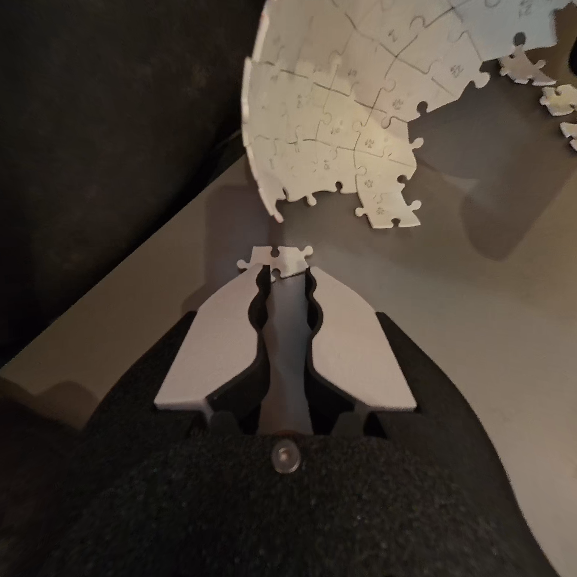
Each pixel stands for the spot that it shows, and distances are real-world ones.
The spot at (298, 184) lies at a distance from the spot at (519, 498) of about 21 centimeters.
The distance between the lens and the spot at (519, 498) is 13 centimeters.
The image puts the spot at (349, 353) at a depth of 8 centimeters.
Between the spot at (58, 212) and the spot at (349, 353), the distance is 14 centimeters.
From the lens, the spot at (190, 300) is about 15 centimeters away.
